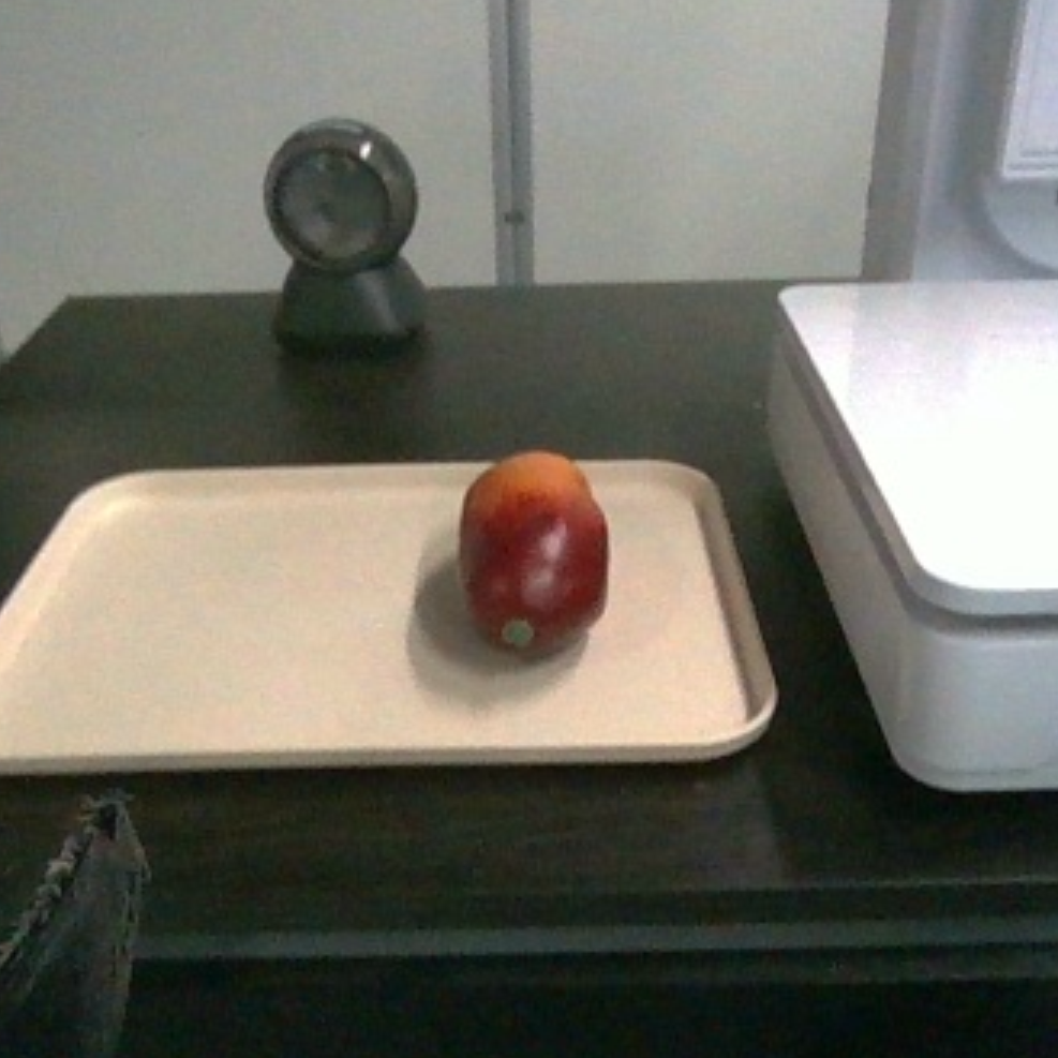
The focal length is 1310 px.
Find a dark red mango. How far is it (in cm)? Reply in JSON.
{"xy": [538, 548], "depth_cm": 48.7}
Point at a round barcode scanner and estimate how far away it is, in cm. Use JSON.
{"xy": [345, 233], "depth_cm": 78.8}
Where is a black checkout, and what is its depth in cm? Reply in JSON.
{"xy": [455, 876], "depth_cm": 41.1}
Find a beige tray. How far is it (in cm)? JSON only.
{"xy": [229, 615], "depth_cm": 54.2}
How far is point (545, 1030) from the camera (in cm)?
41.2
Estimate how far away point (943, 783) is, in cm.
41.2
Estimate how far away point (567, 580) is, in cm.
48.7
